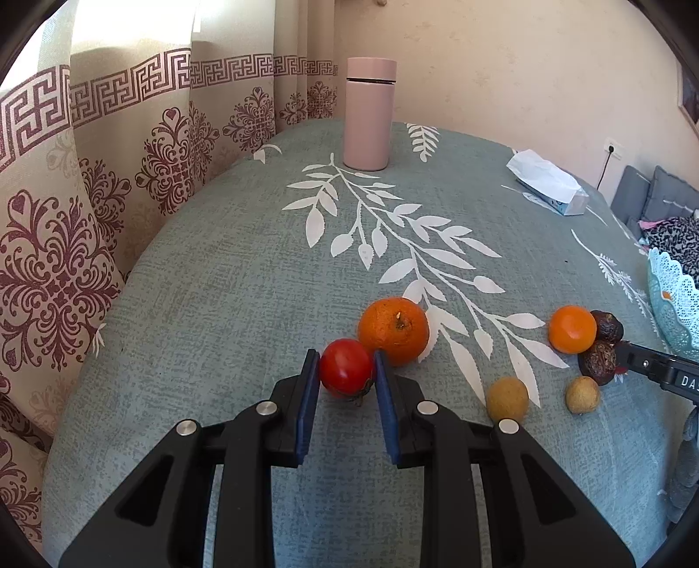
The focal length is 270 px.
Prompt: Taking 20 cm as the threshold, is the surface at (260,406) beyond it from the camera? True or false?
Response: false

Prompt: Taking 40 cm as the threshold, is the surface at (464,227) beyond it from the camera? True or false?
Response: false

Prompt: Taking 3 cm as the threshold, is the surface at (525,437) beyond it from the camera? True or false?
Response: true

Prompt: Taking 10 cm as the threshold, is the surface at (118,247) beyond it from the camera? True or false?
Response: true

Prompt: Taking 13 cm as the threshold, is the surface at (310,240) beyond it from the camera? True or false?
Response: true

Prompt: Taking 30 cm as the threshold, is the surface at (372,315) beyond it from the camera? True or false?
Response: false

